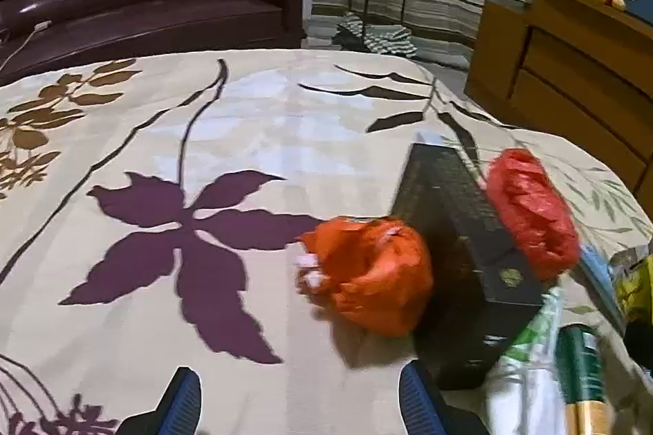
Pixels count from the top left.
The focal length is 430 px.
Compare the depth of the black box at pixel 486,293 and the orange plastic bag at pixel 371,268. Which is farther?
As for the black box at pixel 486,293 and the orange plastic bag at pixel 371,268, the farther away is the orange plastic bag.
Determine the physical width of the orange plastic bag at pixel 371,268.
To grasp the orange plastic bag at pixel 371,268, the gripper must open about 3.9 cm.
